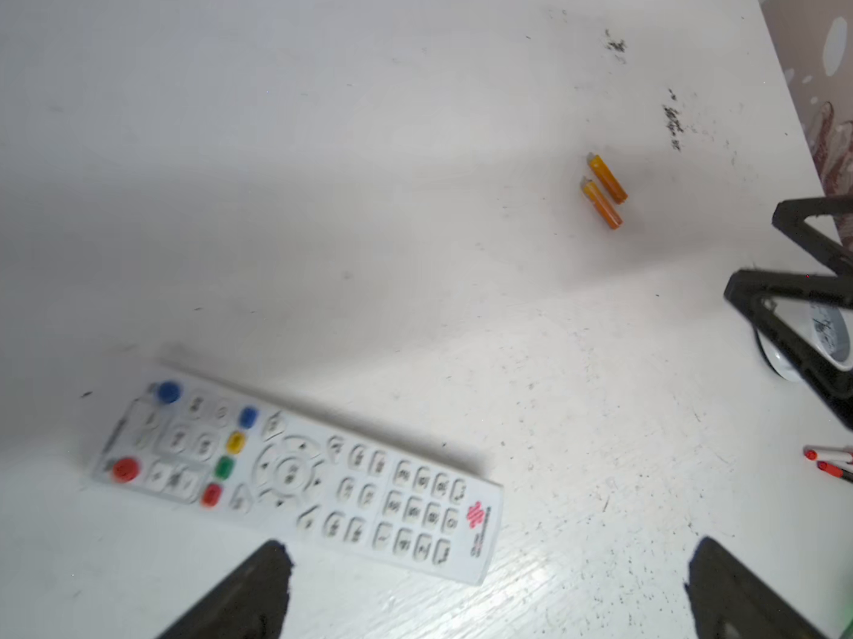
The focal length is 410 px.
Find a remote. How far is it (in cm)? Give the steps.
Location: (204, 447)
Edge pixels: (118, 420), (494, 542)
Apparent size = sqrt((494 - 118)**2 + (542 - 420)**2) = 395 px
True size ~ 17.9 cm
Depth = focal length * true size / apparent size = 410 * 17.9 / 395 = 18.6 cm
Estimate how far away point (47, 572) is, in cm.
15.9
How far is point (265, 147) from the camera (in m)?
0.23
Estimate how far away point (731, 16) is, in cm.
52.8
